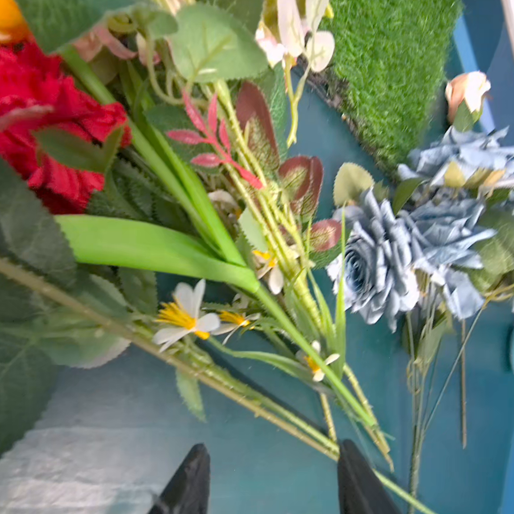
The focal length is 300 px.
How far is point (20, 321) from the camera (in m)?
0.10
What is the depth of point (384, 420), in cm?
29.7
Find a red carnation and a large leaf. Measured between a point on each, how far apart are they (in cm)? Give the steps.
Red carnation: pixel (18, 96), depth ~ 8.8 cm
Large leaf: pixel (218, 52), depth ~ 10.2 cm
Difference across the image ~ 6.0 cm
Depth difference = 10.2 - 8.8 = 1.4 cm
Straight-line distance = sqrt(difference across the image**2 + depth difference**2) = sqrt(6.0**2 + 1.4**2) = 6.2 cm
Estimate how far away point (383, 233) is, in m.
0.22
